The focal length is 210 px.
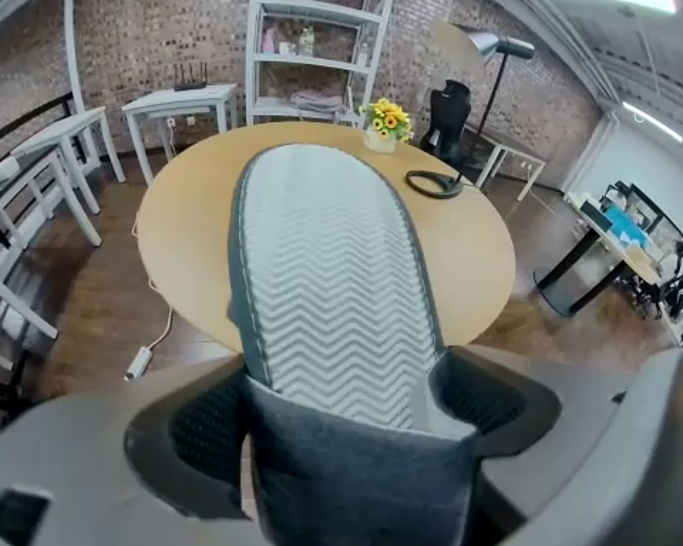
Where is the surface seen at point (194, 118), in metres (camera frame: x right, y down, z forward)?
(-1.819, -1.818, 1.914)

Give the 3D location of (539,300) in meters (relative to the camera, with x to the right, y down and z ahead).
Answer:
(1.822, 0.308, 1.563)

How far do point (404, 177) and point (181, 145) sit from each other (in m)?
3.010

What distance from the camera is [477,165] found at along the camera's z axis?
9.949ft

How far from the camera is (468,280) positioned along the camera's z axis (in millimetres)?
410

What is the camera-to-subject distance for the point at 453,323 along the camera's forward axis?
340mm

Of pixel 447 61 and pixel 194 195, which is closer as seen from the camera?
pixel 194 195

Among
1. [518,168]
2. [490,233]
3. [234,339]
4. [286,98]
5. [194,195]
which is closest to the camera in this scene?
[234,339]

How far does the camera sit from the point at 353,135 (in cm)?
85.5

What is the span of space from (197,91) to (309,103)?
1045 mm

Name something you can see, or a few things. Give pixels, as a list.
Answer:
- pale zigzag sole (329, 253)

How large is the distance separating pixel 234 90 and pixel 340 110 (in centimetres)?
113.6

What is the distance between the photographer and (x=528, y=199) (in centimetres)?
303.6

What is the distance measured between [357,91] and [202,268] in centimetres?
287.6

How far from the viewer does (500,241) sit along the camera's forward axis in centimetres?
52.5

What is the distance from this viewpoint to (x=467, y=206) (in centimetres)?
61.3

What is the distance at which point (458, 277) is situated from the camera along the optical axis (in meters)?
0.411

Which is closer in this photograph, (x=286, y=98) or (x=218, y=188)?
(x=218, y=188)
